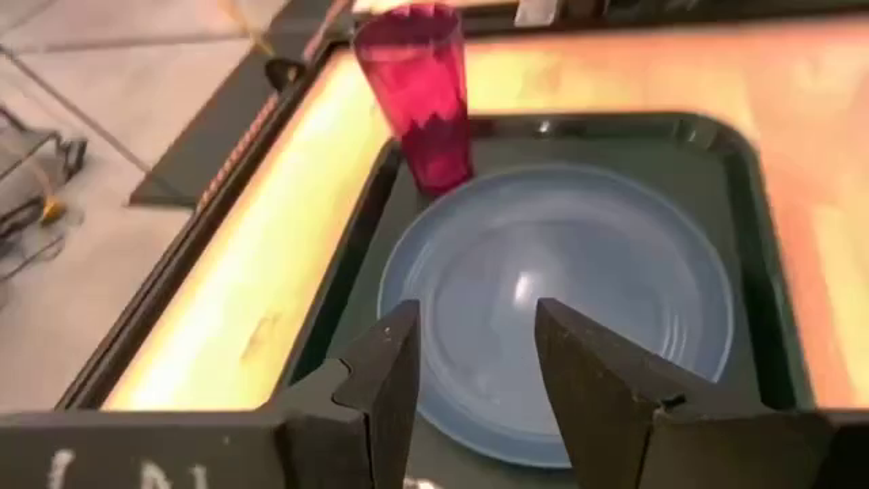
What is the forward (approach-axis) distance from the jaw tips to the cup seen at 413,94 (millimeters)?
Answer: 288
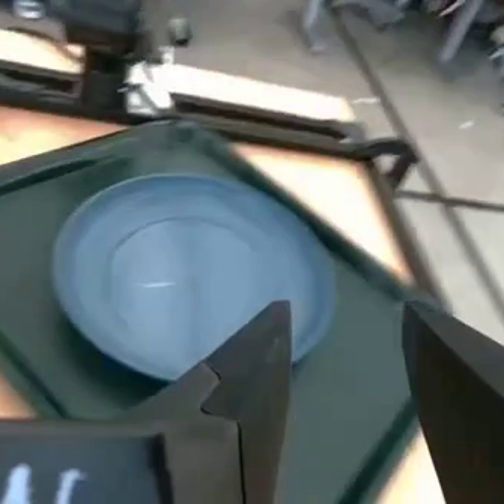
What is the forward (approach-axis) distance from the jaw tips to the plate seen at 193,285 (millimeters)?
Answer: 306
